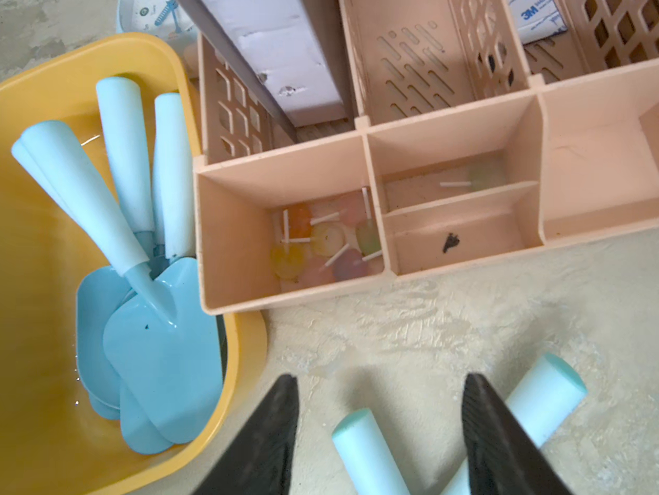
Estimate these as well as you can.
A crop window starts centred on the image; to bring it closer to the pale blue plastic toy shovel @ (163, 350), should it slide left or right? left
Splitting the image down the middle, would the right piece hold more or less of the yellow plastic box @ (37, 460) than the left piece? less
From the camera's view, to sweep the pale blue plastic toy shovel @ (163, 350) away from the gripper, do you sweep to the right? no
